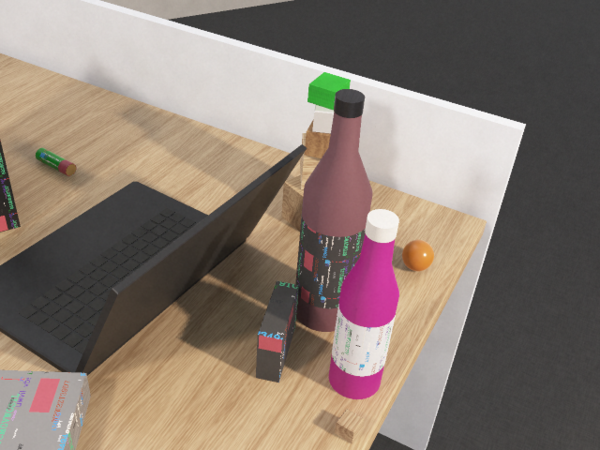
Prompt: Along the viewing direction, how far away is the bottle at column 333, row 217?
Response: 73.7 cm

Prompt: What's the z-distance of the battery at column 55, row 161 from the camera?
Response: 106.2 cm

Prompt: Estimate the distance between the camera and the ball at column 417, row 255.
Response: 91.8 cm

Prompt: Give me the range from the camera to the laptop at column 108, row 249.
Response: 91.8 cm

